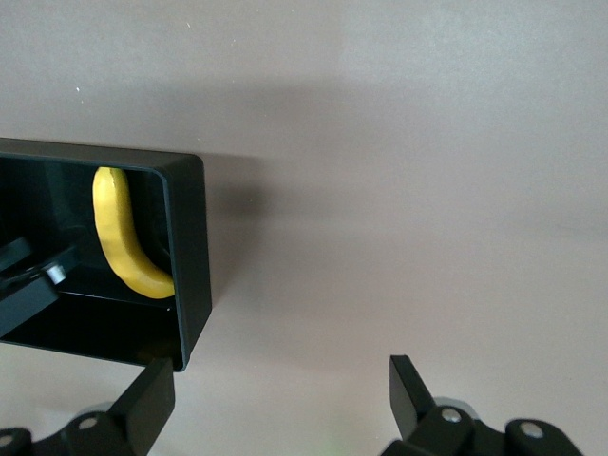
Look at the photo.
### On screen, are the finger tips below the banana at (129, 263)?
Yes.

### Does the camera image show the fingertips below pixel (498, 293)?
Yes.

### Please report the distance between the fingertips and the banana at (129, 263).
The banana is located 0.357 m from the end effector's fingertips.

